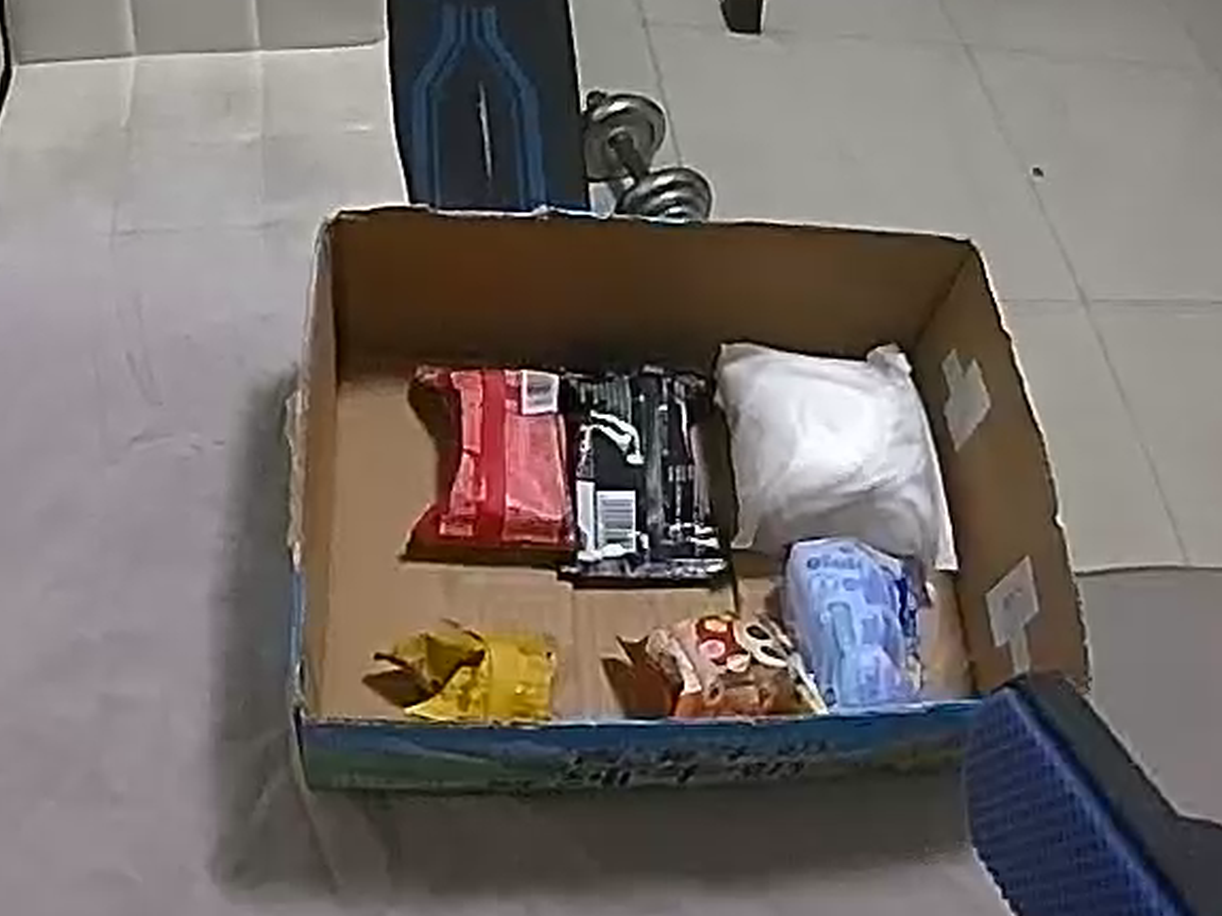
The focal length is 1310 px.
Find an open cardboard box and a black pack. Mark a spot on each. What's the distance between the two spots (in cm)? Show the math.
Open cardboard box: at (1012, 477), depth ≈ 57.4 cm
Black pack: at (642, 470), depth ≈ 64.4 cm
Difference in the image plane ≈ 17.0 cm
Depth difference = 64.4 - 57.4 = 7.0 cm
Straight-line distance = √(difference in the image plane² + depth difference²) = √(17.0² + 7.0²) = 18.4 cm
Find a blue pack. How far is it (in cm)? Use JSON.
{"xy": [851, 625], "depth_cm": 55.9}
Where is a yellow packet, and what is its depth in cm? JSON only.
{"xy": [474, 670], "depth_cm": 56.0}
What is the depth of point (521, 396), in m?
0.651
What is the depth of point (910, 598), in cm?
58.9
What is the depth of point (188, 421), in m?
0.698
